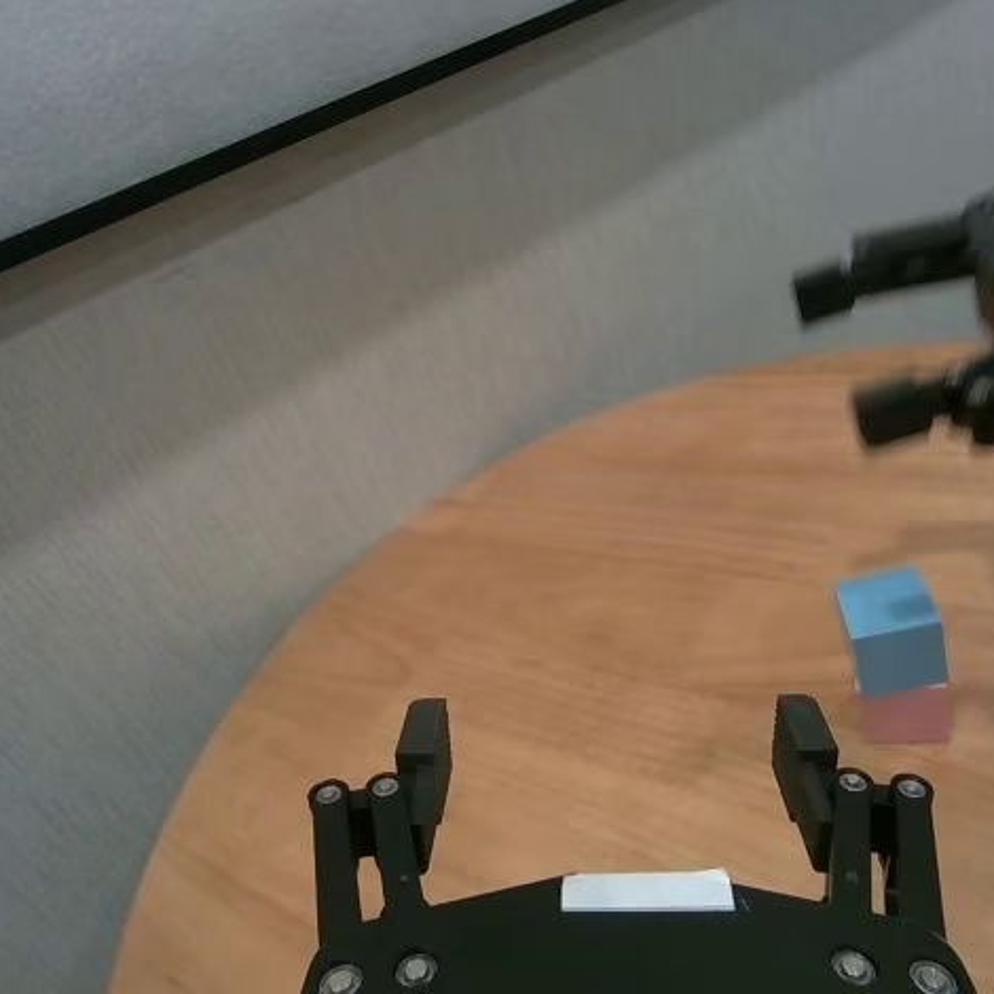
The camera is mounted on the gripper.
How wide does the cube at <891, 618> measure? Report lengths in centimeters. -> Just about 3.0 cm.
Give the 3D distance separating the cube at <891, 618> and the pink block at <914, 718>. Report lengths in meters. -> That's roughly 0.046 m.
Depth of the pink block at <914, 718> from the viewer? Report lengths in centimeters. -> Roughly 29.9 cm.
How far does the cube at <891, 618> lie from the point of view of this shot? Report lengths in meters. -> Maybe 0.280 m.
